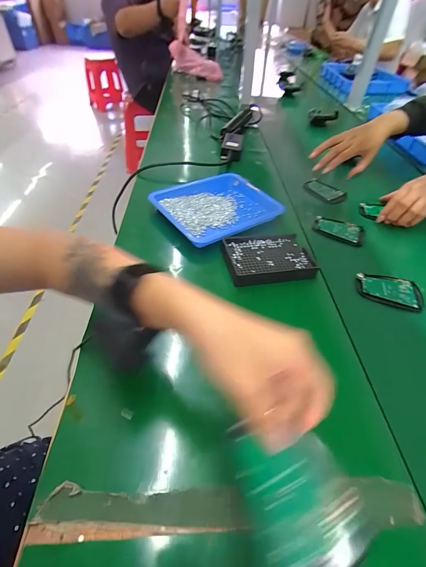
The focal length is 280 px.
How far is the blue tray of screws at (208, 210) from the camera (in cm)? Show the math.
Endpoints: (148, 198), (284, 210)
Real size ≈ 26.6 cm
Size in pixels = √((284 - 148)² + (210 - 198)²) = 137 px
Depth = focal length × real size / size in pixels = 280 × 26.6 / 137 = 54.4 cm
